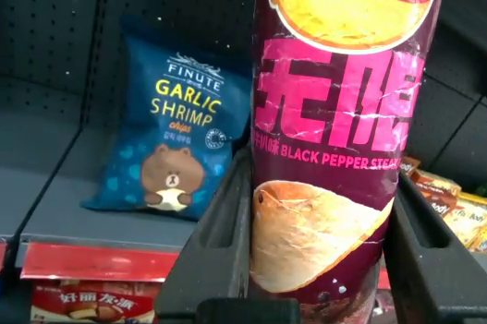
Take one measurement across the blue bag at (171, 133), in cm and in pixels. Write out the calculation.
Physical span ≈ 21.9 cm
Edge pixels: (154, 209), (190, 49)
Span in the image = √((190 - 154)² + (209 - 49)²) = 164 px
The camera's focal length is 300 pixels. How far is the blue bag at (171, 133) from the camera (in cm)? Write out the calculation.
Depth = focal length × physical span / span in the image = 300 × 21.9 / 164 = 40.1 cm
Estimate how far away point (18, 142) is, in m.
0.434
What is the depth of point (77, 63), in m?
0.476
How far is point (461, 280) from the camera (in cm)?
7.3
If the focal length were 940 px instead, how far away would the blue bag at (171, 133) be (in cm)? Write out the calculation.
Depth = focal length × physical span / span in the image = 940 × 21.9 / 164 = 125.5 cm
